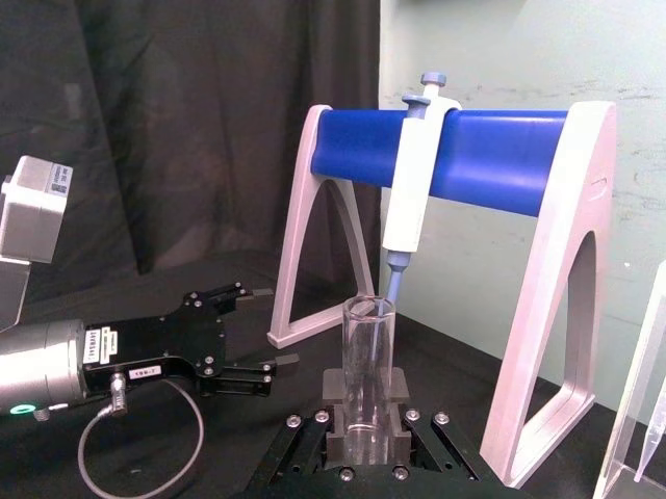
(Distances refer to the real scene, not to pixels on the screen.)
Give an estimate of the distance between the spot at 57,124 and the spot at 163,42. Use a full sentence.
Between the spot at 57,124 and the spot at 163,42, the distance is 20.6 centimeters.
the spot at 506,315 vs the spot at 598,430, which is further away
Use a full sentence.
Between the spot at 506,315 and the spot at 598,430, the greater distance from the camera belongs to the spot at 506,315.
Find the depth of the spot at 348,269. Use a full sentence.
The spot at 348,269 appears at a camera distance of 90.6 centimeters.
